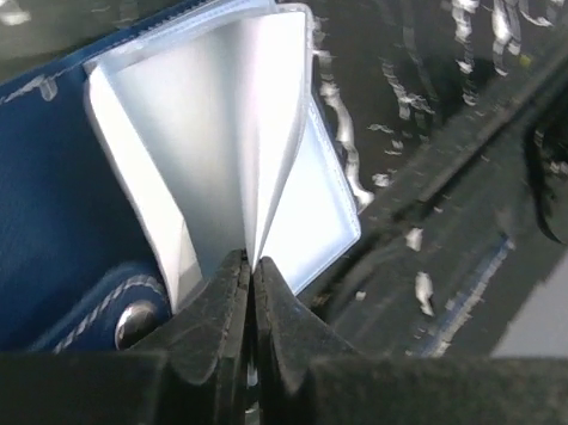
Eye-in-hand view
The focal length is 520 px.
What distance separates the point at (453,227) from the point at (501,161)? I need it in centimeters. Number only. 6.2
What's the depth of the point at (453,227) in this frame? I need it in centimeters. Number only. 29.6
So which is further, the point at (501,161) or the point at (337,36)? point at (501,161)
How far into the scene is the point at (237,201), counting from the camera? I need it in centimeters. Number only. 12.5
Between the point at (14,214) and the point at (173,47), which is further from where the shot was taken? point at (173,47)
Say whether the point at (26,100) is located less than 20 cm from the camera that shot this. yes
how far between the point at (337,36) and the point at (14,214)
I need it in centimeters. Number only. 15.3
